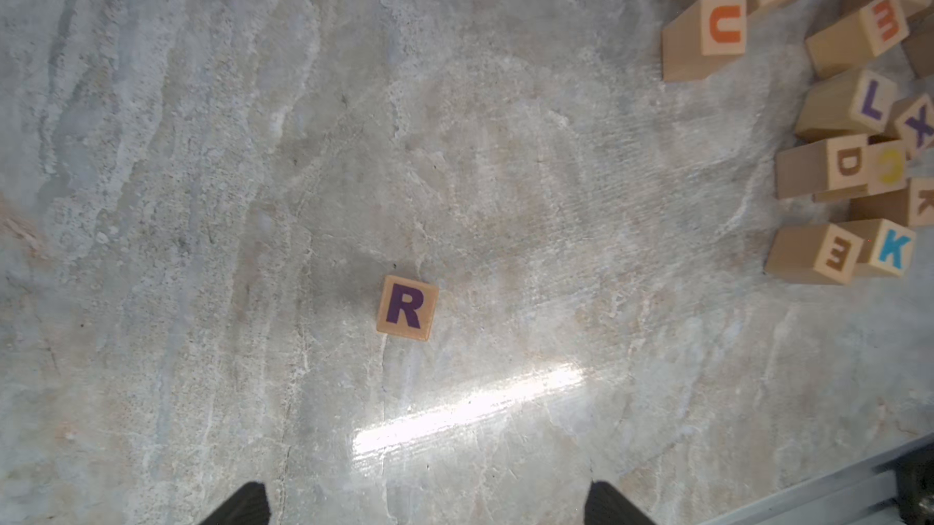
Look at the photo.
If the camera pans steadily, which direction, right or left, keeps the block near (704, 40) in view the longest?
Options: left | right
right
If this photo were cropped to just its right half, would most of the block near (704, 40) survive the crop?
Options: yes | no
yes
